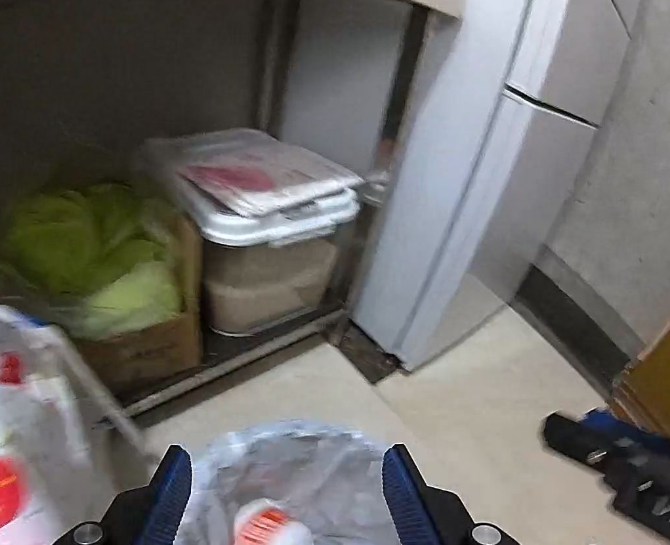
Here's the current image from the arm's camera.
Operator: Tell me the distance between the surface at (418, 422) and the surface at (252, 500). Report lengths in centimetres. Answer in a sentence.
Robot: The vector from the surface at (418, 422) to the surface at (252, 500) has a length of 43.5 cm.
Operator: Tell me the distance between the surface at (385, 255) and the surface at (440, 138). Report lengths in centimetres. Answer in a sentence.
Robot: The vector from the surface at (385, 255) to the surface at (440, 138) has a length of 25.9 cm.
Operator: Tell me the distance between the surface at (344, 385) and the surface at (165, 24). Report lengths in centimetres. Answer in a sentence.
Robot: The vector from the surface at (344, 385) to the surface at (165, 24) has a length of 77.7 cm.
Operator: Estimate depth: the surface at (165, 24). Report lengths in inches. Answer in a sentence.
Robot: The z-distance from the camera to the surface at (165, 24) is 23.2 in.
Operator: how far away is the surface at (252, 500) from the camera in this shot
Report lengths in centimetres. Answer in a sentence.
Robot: The range from the camera to the surface at (252, 500) is 39.8 cm.
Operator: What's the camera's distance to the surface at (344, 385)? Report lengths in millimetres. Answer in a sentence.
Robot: From the lens, the surface at (344, 385) is about 778 mm away.
